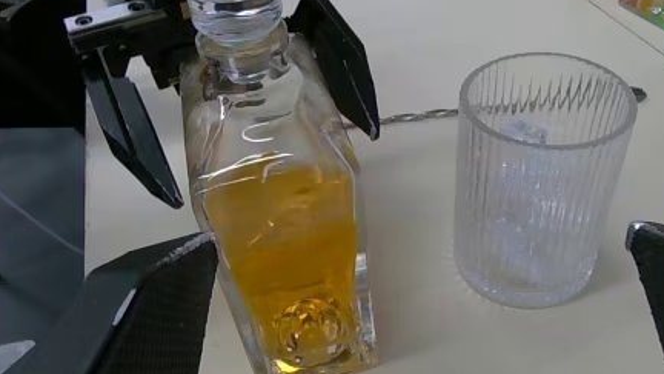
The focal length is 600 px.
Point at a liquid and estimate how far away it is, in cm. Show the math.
Position in the image: (280, 219)
Endpoints: (230, 275), (356, 251)
Apparent span = sqrt((356 - 230)^2 + (275 - 251)^2) = 128 px
Actual span ≈ 4.3 cm
Depth = focal length * actual span / apparent span = 600 * 4.3 / 128 = 20.2 cm
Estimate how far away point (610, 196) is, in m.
0.249
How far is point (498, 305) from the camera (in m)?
0.281
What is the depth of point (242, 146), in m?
0.185
